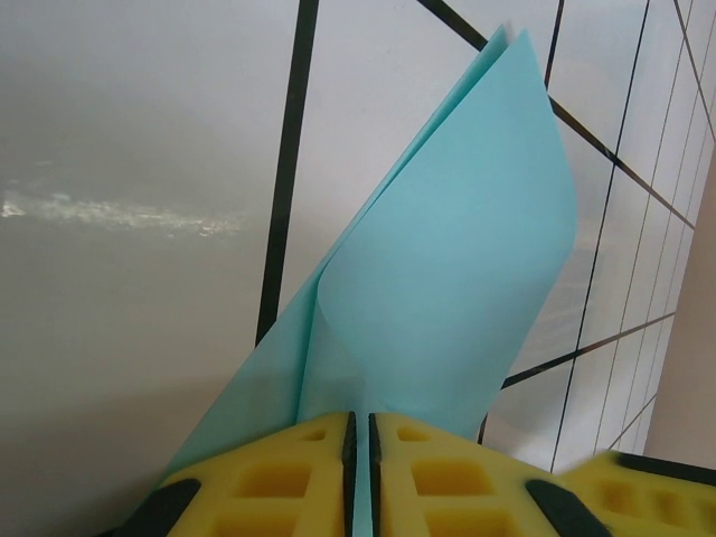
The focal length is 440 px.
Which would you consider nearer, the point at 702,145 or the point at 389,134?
the point at 389,134

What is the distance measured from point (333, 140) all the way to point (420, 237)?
0.118ft

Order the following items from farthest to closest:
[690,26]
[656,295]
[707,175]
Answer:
1. [707,175]
2. [656,295]
3. [690,26]

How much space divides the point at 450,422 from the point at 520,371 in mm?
54

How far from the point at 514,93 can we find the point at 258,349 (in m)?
0.104

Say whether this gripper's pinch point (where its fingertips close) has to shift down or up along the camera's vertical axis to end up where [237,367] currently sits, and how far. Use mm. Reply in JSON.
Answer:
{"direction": "up", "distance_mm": 18}

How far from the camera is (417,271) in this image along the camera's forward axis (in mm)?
109

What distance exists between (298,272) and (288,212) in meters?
0.011

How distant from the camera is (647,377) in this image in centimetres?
44.2

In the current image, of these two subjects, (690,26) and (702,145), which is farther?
(702,145)

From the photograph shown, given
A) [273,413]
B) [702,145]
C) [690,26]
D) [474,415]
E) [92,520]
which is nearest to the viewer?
[92,520]

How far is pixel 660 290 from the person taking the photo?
406 mm

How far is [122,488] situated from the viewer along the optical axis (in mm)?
64

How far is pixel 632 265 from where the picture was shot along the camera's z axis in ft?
0.968

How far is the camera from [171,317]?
6.5cm

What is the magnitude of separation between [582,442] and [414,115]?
268mm

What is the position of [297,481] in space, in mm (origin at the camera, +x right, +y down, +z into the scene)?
(-10, 34, 71)

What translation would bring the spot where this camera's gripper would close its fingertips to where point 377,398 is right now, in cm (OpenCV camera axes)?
(0.4, -0.4, 1.1)

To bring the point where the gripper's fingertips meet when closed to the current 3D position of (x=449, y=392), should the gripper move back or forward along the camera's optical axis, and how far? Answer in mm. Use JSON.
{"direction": "forward", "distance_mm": 38}

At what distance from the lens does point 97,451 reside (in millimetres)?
61

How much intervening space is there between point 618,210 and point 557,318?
87 millimetres

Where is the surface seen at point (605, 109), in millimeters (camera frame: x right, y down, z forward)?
(110, -72, 194)

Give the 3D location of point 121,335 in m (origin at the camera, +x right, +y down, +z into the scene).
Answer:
(-0.032, 0.009, 0.060)

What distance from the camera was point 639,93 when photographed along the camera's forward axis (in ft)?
0.750

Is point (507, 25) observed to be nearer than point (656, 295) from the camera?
Yes

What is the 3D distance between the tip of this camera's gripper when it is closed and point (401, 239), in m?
0.043

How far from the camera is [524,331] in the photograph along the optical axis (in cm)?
16.6
